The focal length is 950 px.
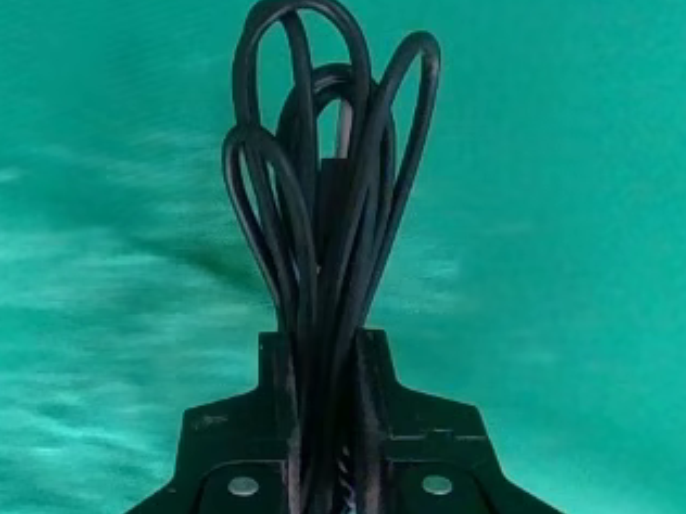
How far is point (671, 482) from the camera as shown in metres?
0.219

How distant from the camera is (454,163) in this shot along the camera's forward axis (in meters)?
0.194

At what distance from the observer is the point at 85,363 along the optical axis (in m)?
0.178

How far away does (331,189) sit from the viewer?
148 mm

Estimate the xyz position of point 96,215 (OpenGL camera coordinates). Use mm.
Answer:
(-46, 7, -175)

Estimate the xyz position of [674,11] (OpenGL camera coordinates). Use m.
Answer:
(0.067, 0.049, -0.204)

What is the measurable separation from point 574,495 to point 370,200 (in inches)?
4.03

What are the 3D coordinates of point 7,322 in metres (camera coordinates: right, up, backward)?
(-0.063, -0.012, -0.172)

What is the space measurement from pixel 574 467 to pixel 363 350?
0.292 feet

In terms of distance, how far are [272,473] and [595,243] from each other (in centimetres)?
11.5

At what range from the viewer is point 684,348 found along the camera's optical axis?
8.48 inches

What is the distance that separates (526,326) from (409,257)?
0.101 ft

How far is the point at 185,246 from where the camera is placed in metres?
0.181

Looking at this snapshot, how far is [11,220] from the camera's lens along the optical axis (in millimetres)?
171

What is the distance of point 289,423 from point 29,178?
0.078 metres

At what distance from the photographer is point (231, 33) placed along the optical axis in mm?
179

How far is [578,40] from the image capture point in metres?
0.199

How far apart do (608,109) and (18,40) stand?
117 mm
